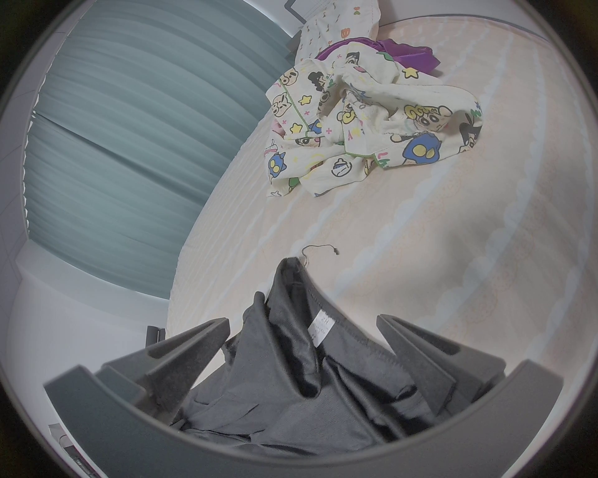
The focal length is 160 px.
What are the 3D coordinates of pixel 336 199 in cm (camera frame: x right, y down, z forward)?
(4.5, -4.8, 19.0)

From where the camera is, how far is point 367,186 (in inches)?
6.46

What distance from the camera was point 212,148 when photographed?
3.701 ft

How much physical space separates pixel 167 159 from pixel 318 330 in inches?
62.76

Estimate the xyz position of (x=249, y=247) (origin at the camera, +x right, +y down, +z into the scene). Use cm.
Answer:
(-9.7, 1.7, 30.5)

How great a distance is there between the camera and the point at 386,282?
11.9 centimetres

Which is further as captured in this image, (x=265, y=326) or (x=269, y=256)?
(x=269, y=256)

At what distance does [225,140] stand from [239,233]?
3.927ft

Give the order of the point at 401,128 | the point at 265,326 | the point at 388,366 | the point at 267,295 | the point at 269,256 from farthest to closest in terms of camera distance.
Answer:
the point at 269,256, the point at 267,295, the point at 265,326, the point at 401,128, the point at 388,366

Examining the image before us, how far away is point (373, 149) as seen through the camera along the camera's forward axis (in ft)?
0.457

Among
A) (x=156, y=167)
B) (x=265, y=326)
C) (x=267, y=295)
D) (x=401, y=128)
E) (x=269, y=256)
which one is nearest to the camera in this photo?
(x=401, y=128)

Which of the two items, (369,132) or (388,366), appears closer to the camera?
(388,366)

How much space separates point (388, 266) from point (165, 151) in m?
1.615

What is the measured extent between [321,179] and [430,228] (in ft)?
0.439

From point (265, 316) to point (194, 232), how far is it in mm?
1029

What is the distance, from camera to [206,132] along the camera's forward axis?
103.1 centimetres

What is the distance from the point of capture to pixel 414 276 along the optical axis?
4.08 inches

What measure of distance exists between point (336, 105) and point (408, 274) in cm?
20.6

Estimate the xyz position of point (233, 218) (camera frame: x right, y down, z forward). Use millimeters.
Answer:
(-189, -59, 443)

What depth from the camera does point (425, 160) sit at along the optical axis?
0.122 metres

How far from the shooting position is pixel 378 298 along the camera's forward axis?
4.66 inches

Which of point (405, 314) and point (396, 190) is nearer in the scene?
point (405, 314)

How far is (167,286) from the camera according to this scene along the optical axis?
5.748ft
